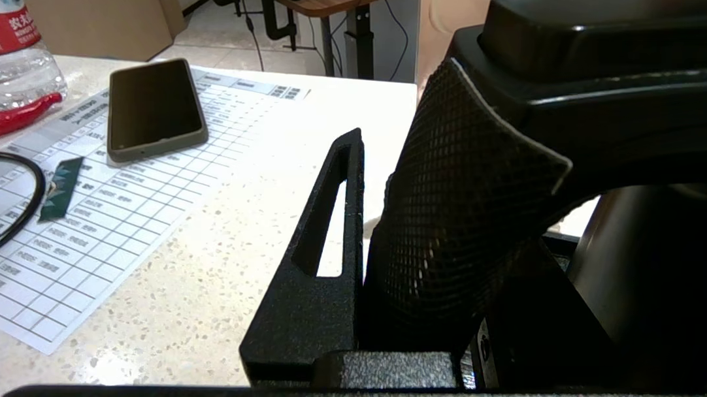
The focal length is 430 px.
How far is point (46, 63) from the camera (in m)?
0.40
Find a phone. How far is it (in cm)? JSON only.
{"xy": [153, 106], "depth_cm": 38.9}
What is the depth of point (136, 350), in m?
0.21
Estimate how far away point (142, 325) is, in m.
0.22
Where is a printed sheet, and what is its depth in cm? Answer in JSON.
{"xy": [114, 207], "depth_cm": 29.8}
